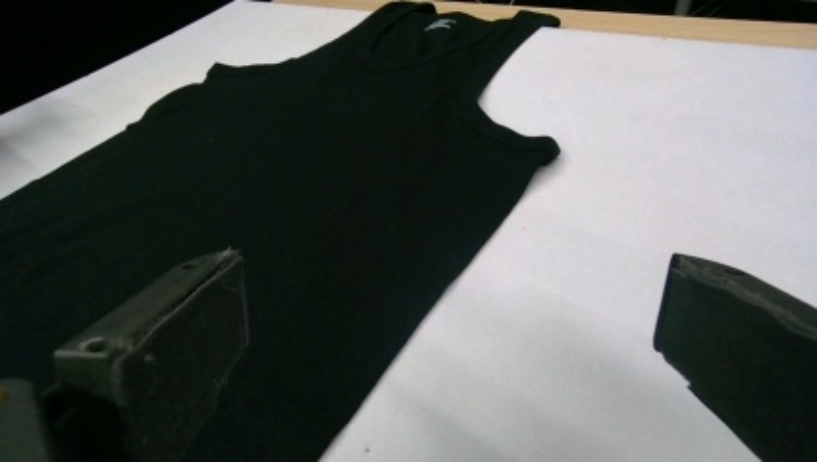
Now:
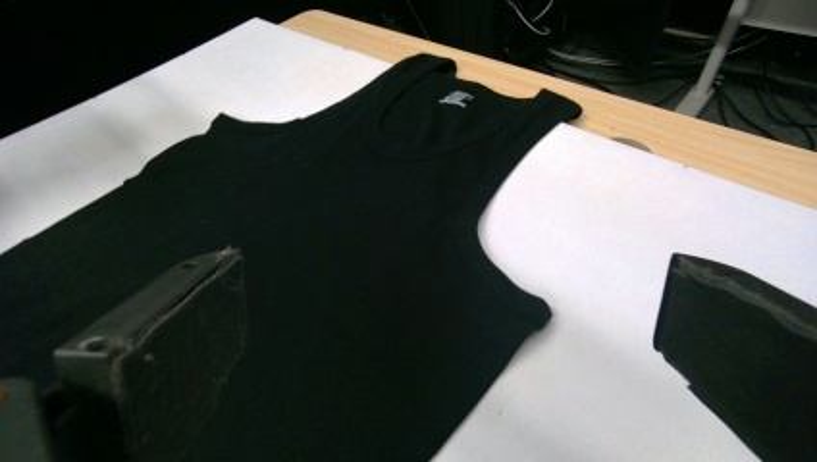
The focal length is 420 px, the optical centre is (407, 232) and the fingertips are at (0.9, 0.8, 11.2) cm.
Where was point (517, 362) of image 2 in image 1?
[533, 189]
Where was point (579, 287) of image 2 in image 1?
[581, 129]
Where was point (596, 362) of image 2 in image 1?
[608, 178]
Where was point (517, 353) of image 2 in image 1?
[531, 183]
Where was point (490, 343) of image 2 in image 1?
[505, 178]
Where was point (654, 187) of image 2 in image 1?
[638, 55]
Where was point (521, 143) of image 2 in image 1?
[508, 43]
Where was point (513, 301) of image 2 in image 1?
[520, 144]
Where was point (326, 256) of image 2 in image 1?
[335, 145]
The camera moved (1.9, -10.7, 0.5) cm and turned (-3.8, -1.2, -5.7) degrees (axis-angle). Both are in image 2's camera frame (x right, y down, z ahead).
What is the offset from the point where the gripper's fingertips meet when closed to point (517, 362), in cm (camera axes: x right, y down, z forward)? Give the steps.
Match in image 1: (533, 189)
Lens distortion: small
With the camera's turn undone = (533, 189) rotated by (3.8, 1.2, 5.7) degrees = (549, 174)
Shift in y = 174 - 362 = -188 px
Pixels from centre = 174 - 232 = -58 px
Depth = (focal length * move down - pixels from centre * move ahead) / shift = (420 * (-10.7) - (-58) * 0.5) / (-188) = (-4494 - (-29)) / (-188) = -4465 / (-188) = 23.8 cm
Right of the camera = (x - centre x) * depth / focal length = (517 - 407) * 23.8 / 420 = 6.2 cm
Down from the camera = (y - centre y) * depth / focal length = (362 - 232) * 23.8 / 420 = 7.4 cm
Offset = (right, down, depth) - fingertips = (6.2, 7.4, 23.8) - (0.9, 0.8, 11.2) = (5.3, 6.6, 12.6) cm
Would closing now pinch that exact spot? no
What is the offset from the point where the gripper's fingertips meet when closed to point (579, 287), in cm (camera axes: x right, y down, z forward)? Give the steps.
Match in image 1: (581, 129)
Lens distortion: small
With the camera's turn undone = (581, 129) rotated by (3.8, 1.2, 5.7) degrees = (606, 117)
Shift in y = 117 - 287 = -170 px
Pixels from centre = 117 - 232 = -115 px
Depth = (focal length * move down - pixels from centre * move ahead) / shift = (420 * (-10.7) - (-115) * 0.5) / (-170) = (-4494 - (-57.5)) / (-170) = -4436.5 / (-170) = 26.1 cm
Right of the camera = (x - centre x) * depth / focal length = (579 - 407) * 26.1 / 420 = 10.7 cm
Down from the camera = (y - centre y) * depth / focal length = (287 - 232) * 26.1 / 420 = 3.4 cm
Offset = (right, down, depth) - fingertips = (10.7, 3.4, 26.1) - (0.9, 0.8, 11.2) = (9.8, 2.6, 14.9) cm
Would closing now pinch that exact spot? no
